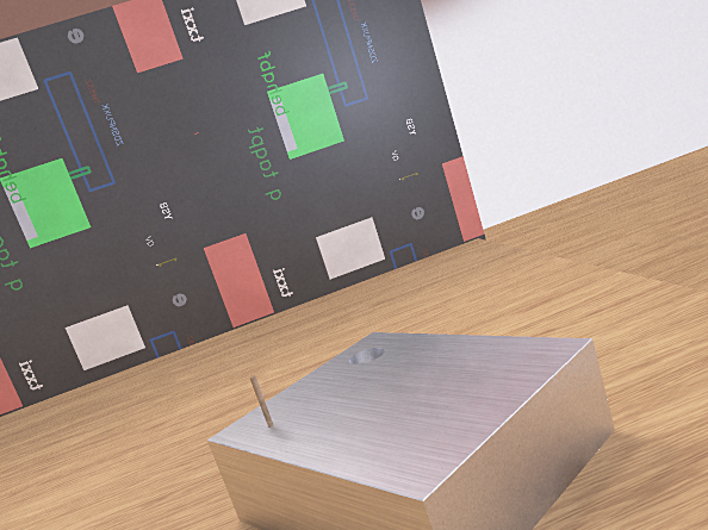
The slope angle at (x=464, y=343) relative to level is 0°.
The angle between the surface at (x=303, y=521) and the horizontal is 90°.
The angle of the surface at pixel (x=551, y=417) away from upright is 0°.
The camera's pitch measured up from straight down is 78°.
